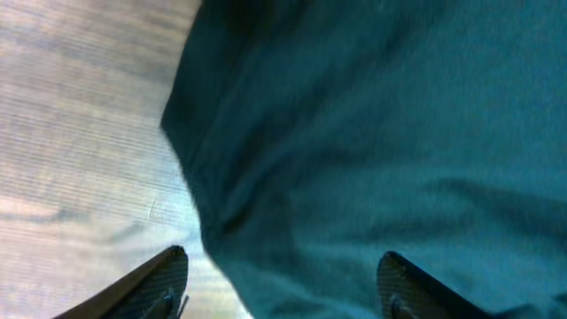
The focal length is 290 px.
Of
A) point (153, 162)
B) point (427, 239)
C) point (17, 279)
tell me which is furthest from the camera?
point (17, 279)

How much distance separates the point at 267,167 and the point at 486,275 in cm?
15.2

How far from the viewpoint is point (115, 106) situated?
0.124 m

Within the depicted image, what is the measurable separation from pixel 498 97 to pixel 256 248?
139 mm

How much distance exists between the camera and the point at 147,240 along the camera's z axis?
0.542ft

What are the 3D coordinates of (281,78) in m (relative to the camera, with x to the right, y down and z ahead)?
(-0.001, -0.033, 0.115)

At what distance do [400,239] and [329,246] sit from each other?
0.040 metres

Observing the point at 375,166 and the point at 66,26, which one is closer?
the point at 66,26

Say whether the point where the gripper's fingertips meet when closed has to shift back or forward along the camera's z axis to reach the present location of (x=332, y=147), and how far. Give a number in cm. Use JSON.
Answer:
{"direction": "forward", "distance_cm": 3.8}

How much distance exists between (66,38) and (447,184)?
17.9 centimetres

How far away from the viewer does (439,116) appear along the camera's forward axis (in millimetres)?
124

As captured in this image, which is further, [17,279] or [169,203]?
[17,279]

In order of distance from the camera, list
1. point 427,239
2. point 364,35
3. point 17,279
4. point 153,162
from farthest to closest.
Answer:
point 17,279 → point 427,239 → point 153,162 → point 364,35

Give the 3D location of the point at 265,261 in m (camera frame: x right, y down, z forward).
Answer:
(-0.011, 0.060, 0.170)

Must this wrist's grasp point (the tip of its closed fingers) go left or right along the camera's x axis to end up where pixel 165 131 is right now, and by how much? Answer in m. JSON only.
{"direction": "left", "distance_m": 0.053}

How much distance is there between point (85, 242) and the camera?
167mm

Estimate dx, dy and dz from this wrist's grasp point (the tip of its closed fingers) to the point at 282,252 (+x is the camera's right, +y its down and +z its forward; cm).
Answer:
(0.0, 2.0, 7.1)

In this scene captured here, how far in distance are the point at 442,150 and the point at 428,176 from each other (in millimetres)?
15

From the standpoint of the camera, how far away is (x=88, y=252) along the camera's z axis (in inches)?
6.75

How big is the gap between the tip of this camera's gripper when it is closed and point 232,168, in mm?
58

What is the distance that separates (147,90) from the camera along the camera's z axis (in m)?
0.120

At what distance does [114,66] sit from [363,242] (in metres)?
0.148

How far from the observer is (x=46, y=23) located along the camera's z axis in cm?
10.7

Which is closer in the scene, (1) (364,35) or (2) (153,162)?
(1) (364,35)

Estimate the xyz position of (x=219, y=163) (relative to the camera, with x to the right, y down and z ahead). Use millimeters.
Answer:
(-31, 2, 137)

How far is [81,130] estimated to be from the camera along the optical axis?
0.130 metres

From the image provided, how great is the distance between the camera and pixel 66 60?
11.4cm
